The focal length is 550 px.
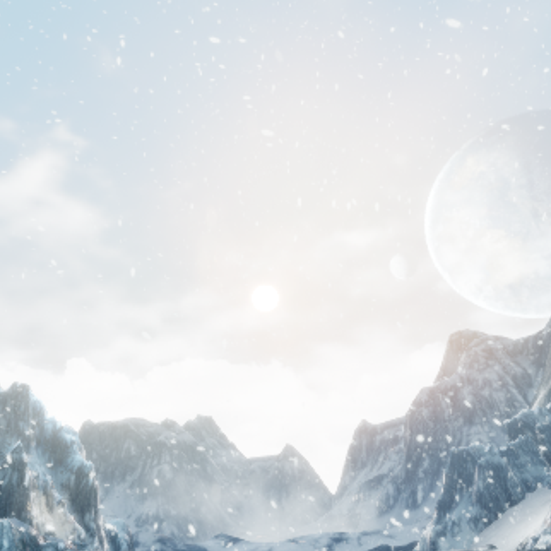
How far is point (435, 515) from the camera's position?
144 ft

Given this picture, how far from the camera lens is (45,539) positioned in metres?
18.8

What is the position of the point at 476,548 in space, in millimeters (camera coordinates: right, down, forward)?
(13254, 17942, 35676)

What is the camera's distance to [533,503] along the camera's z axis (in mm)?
38553

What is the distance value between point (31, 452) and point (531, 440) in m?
38.8

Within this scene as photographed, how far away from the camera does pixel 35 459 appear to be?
34071mm

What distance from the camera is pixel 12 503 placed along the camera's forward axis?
2887 cm

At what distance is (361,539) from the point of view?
62.4 metres

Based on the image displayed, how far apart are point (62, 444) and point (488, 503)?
101 ft

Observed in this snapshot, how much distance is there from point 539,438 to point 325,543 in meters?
28.3

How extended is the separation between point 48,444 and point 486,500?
3142cm

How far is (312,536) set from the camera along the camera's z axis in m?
64.1

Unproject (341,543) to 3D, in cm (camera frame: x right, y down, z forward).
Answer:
(759, 3048, 6213)

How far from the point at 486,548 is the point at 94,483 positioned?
1008 inches

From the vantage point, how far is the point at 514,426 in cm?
4938

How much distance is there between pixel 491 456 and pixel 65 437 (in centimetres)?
3259

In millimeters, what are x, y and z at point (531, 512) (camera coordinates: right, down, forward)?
(17667, 16343, 37319)

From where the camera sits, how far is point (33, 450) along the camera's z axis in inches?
1355
